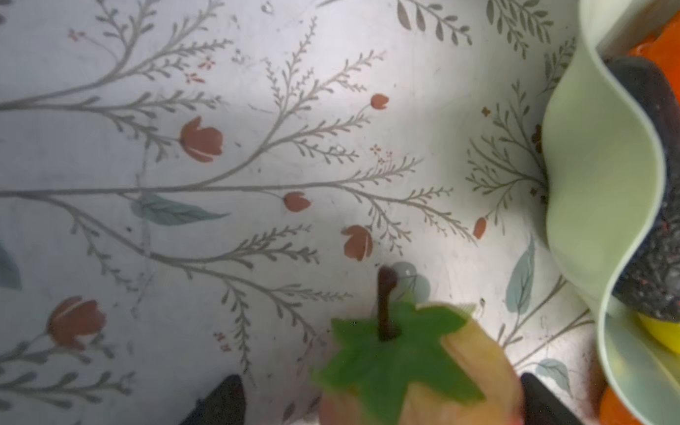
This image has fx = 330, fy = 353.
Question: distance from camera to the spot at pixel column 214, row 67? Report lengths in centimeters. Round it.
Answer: 10 cm

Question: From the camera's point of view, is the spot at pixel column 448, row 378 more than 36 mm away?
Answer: yes

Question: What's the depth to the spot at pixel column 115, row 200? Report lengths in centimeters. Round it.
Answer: 10 cm

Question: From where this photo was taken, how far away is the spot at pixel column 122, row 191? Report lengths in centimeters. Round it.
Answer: 10 cm

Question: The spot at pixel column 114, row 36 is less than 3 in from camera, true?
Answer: no

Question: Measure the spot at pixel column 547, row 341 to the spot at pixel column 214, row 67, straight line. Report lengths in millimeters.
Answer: 163 mm

